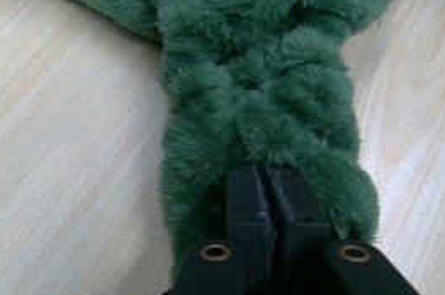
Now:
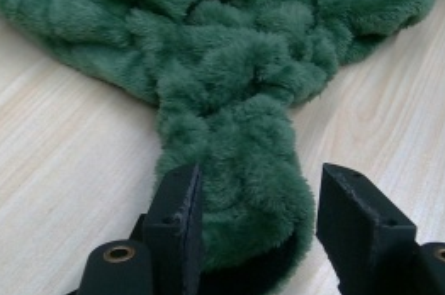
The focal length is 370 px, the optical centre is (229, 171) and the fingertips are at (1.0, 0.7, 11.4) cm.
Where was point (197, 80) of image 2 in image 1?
[215, 9]
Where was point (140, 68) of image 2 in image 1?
out of view
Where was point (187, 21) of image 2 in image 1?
out of view
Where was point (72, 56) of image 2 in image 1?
out of view
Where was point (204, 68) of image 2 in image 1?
out of view
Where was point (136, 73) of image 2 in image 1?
out of view
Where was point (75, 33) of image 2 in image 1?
out of view
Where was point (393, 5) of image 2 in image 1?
out of view
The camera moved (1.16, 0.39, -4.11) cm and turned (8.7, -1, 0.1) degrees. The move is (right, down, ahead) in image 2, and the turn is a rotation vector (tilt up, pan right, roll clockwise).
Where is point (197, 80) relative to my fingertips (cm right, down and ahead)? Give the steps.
Match in image 1: (215, 9)
Lens distortion: small
Corrected for the turn = (215, 9) rotated by (-8.7, 1, -0.1) degrees = (222, 72)
Parallax in x = 222 - 197 = 25 px
Pixels from centre = 222 - 229 = -7 px
Depth = (focal length * move right - pixels from centre * move ahead) / parallax = (370 * 1.16 - (-7) * (-4.11)) / 25 = (429.2 - 28.77) / 25 = 400.43 / 25 = 16.0 cm
Right of the camera = (x - centre x) * depth / focal length = (197 - 229) * 16.0 / 370 = -1.4 cm
Down from the camera = (y - centre y) * depth / focal length = (80 - 171) * 16.0 / 370 = -3.9 cm
From the fingertips = (right, down, depth) - fingertips = (-1.4, -3.9, 16.0) - (1.0, 0.7, 11.4) = (-2.4, -4.6, 4.6) cm
Between the fingers? no
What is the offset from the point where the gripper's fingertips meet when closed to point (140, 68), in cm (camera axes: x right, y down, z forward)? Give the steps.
Match in image 1: out of view, so can't triangulate
Depth ≈ 17.7 cm
Right of the camera = (x - centre x) * depth / focal length = (140 - 229) * 17.7 / 370 = -4.3 cm
Down from the camera = (y - centre y) * depth / focal length = (68 - 171) * 17.7 / 370 = -4.9 cm
From the fingertips = (right, down, depth) - fingertips = (-4.3, -4.9, 17.7) - (1.0, 0.7, 11.4) = (-5.3, -5.6, 6.3) cm
Between the fingers? no
